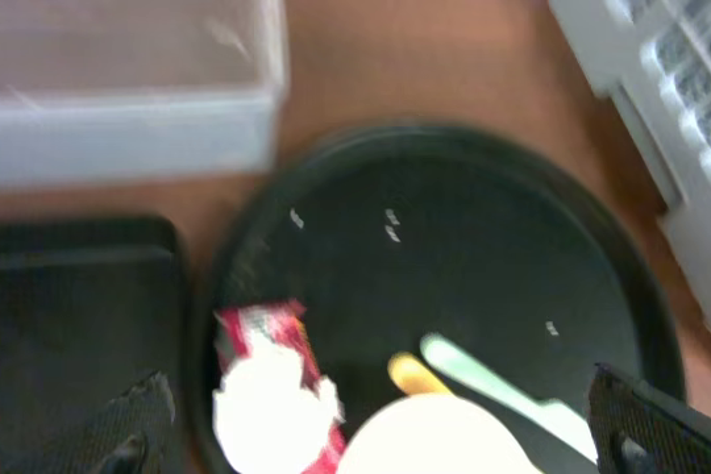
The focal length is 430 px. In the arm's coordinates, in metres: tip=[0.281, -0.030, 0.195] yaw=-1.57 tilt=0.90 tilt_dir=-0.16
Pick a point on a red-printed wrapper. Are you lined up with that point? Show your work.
Red-printed wrapper: at (267, 323)
Spot straight below the gripper: (320, 417)
Gap right in the picture ≈ -0.037 m
Gap up in the picture ≈ 0.057 m
Picture right, in the arm's axes = (cos(yaw), sin(yaw)) = (cos(-1.57), sin(-1.57)) = (0.001, -1.000)
Picture up, in the arm's axes = (-sin(yaw), cos(yaw)) = (1.000, 0.001)
Move = gap right × picture right + gap up × picture up = -0.037 × (0.001, -1.000) + 0.057 × (1.000, 0.001) = (0.057, 0.037) m
New position = tip + move = (0.281, -0.030) + (0.057, 0.037) = (0.338, 0.007) m
Distance to move = √(0.057² + 0.037²) = 0.068 m
Lined up (within 0.02 m)? 0.068 ≥ 0.02, so no
